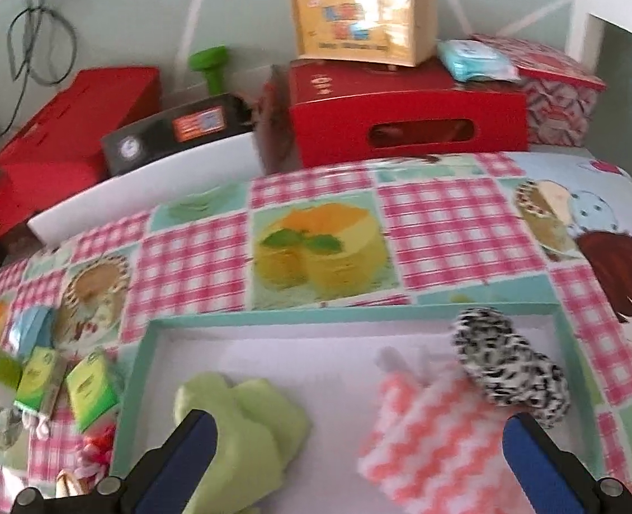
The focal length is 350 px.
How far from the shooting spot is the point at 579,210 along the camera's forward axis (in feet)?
0.882

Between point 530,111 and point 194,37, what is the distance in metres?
0.606

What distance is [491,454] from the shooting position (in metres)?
0.126

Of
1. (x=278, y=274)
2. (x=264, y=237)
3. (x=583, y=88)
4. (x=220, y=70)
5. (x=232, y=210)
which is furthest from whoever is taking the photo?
(x=220, y=70)

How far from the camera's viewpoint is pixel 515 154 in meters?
0.349

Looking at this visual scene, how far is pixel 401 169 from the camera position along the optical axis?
1.114 feet

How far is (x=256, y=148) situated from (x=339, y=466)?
1.139ft

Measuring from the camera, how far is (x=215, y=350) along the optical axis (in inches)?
9.30

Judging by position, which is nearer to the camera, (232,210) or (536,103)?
(232,210)

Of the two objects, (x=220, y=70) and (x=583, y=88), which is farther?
(x=220, y=70)

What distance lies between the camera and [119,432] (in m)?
0.177

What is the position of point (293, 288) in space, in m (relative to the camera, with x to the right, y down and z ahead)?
(-0.017, 0.024, 0.264)

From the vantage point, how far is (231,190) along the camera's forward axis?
362 mm

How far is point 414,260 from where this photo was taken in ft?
0.860

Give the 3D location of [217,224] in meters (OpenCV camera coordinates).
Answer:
(-0.097, -0.034, 0.330)

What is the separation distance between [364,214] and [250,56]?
475mm

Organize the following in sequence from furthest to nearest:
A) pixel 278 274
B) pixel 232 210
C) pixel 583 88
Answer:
1. pixel 583 88
2. pixel 232 210
3. pixel 278 274

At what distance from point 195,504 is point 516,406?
176 mm

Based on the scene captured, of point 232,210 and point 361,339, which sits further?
point 232,210

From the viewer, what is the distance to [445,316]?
0.682 feet

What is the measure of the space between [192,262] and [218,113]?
0.636 ft

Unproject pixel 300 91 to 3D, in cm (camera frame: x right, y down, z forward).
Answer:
(-2.6, -22.9, 43.5)

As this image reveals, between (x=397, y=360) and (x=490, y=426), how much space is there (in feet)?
0.259
